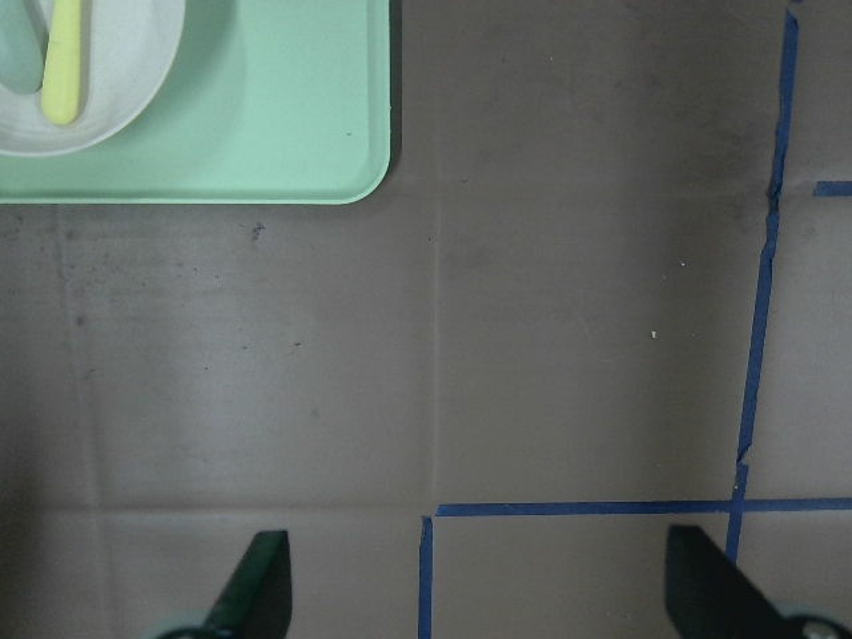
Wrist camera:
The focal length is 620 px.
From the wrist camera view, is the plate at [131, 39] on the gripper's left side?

yes

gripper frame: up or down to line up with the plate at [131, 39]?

up

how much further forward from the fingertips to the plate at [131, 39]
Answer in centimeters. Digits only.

25.5

